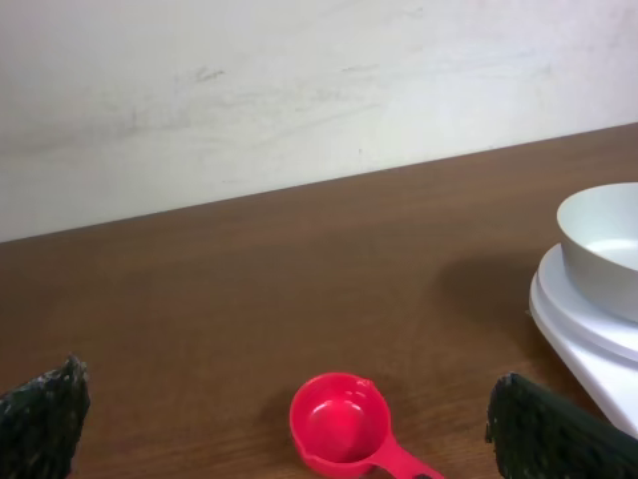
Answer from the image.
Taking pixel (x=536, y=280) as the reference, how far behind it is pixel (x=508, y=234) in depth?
Approximately 10.5 centimetres.
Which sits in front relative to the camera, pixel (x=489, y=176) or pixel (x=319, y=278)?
Pixel (x=319, y=278).
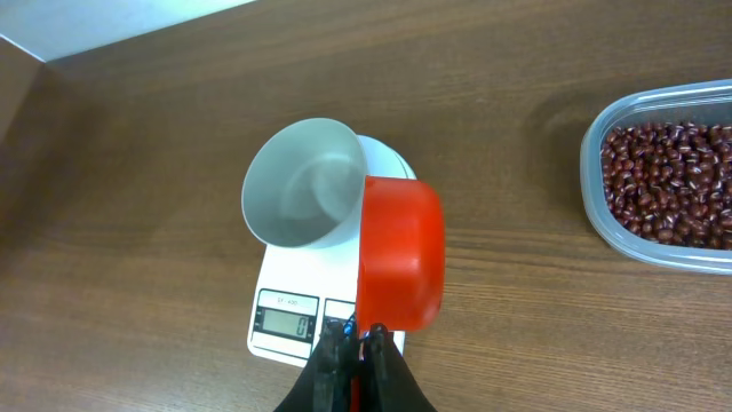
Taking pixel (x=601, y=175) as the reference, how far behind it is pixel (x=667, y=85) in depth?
Approximately 7.3 centimetres.
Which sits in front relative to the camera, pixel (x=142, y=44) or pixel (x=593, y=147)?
Pixel (x=593, y=147).
